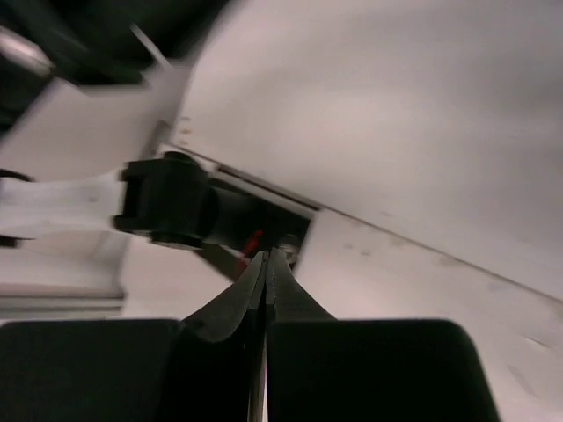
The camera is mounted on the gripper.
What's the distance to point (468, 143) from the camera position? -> Roughly 250mm.
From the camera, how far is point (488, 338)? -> It's 220mm away.
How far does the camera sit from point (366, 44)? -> Point (366, 44) sits about 331mm away.
